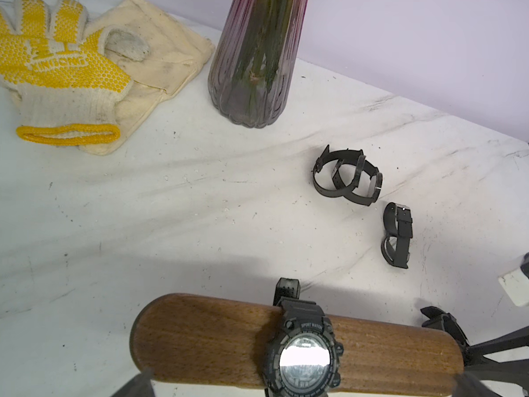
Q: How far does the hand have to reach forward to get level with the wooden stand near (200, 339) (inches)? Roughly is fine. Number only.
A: 3
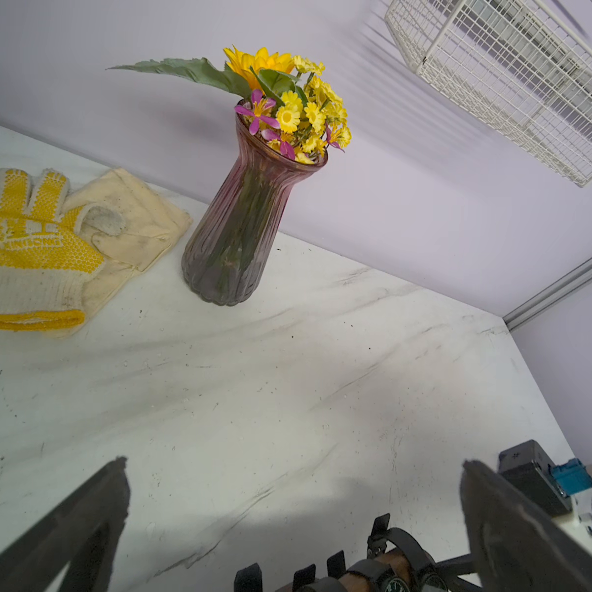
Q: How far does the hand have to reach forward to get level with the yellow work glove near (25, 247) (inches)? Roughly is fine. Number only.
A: 10
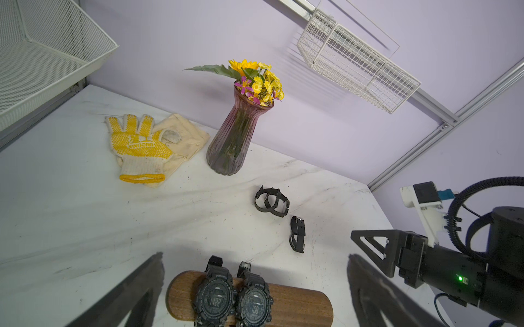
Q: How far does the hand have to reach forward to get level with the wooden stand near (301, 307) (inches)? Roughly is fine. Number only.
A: 4
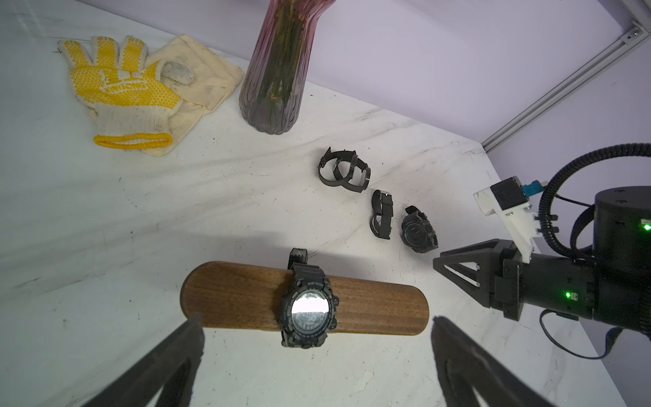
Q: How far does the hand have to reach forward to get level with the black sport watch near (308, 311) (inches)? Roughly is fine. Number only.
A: 3
